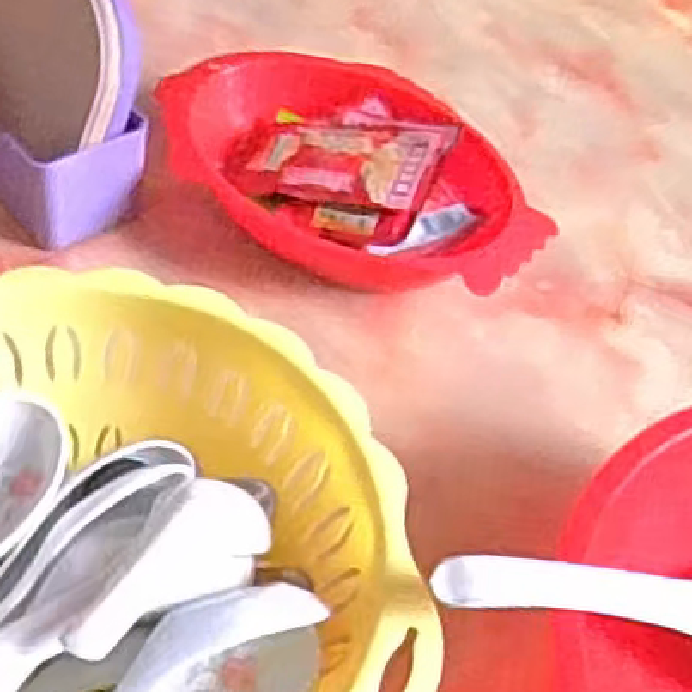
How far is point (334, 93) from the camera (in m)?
0.56
